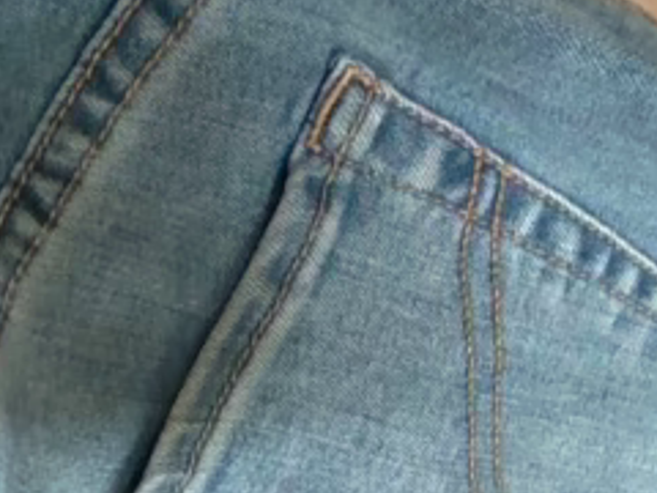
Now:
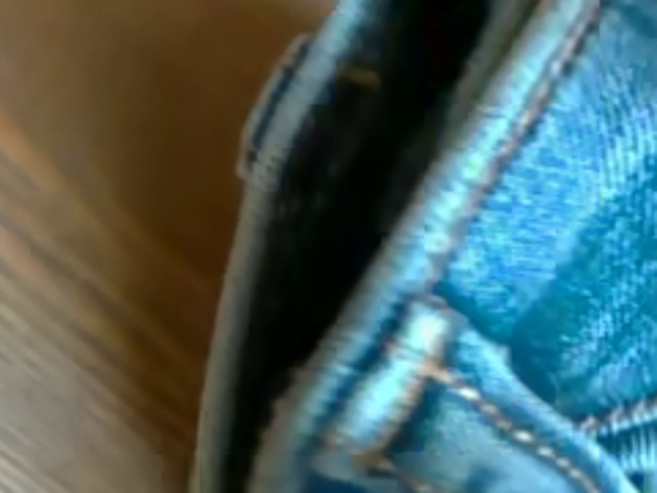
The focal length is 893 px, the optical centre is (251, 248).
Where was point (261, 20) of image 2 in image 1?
out of view
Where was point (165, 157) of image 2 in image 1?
out of view
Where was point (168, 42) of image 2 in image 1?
out of view
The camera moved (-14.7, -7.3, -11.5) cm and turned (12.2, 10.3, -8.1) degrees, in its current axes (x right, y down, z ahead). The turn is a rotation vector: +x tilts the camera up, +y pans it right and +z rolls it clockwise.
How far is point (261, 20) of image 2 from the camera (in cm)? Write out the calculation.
Match in image 1: out of view, so can't triangulate
Estimated depth ≈ 22.8 cm
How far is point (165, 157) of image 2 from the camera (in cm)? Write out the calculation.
Match in image 1: out of view, so can't triangulate
Estimated depth ≈ 23.0 cm
